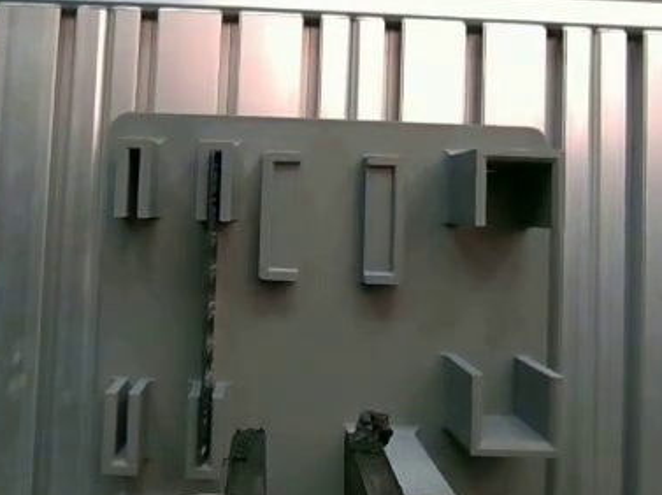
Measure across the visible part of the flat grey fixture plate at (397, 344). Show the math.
Real size ≈ 20.8 cm
Edges: (99, 336), (547, 353)
Size in the image = sqrt((547 - 99)^2 + (353 - 336)^2) = 448 px
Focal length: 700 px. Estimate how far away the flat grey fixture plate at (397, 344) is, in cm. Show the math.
Distance = focal length * real size / size in the image = 700 * 20.8 / 448 = 32.5 cm
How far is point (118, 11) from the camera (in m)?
0.34
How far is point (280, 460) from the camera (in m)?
0.32
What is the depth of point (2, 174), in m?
0.33
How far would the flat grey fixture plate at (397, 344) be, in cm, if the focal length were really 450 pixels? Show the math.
Distance = focal length * real size / size in the image = 450 * 20.8 / 448 = 20.9 cm
